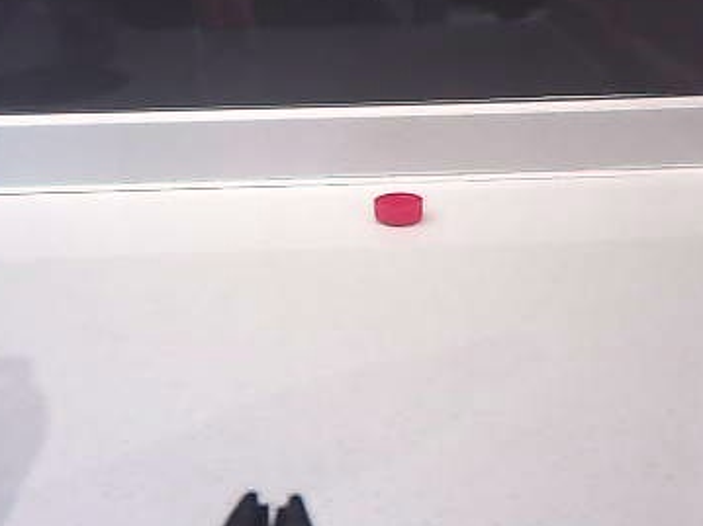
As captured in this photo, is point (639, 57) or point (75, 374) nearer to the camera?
point (75, 374)

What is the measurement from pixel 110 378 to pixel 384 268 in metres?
0.169

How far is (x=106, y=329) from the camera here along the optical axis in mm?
453

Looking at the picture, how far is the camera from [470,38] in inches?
24.24

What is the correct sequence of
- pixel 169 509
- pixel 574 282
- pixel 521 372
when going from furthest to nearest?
pixel 574 282 > pixel 521 372 > pixel 169 509

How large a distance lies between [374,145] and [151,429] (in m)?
0.316

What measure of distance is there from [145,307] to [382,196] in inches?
7.14

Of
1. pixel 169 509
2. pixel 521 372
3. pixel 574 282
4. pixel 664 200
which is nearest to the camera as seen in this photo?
pixel 169 509

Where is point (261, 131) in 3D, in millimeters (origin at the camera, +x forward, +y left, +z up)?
(629, 64, 93)

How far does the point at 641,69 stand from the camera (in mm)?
625

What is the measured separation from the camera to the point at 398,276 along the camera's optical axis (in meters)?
0.500

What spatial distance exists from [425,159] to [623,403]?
29.7 centimetres

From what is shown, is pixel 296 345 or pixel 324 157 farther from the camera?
pixel 324 157

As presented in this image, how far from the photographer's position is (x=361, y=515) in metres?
0.320

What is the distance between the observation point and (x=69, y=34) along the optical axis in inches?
24.20

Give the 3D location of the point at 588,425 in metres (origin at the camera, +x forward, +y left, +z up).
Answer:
(0.364, -0.095, -0.065)

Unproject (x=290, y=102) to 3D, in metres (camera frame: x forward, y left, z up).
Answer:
(0.635, 0.044, 0.116)

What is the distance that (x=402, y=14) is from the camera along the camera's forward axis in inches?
23.95

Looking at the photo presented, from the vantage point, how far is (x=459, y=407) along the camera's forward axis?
0.379 meters

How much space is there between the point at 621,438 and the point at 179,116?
397 mm

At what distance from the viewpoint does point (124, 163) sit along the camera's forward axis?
63.9cm

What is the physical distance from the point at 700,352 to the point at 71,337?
0.981 ft

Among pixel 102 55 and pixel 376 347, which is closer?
pixel 376 347
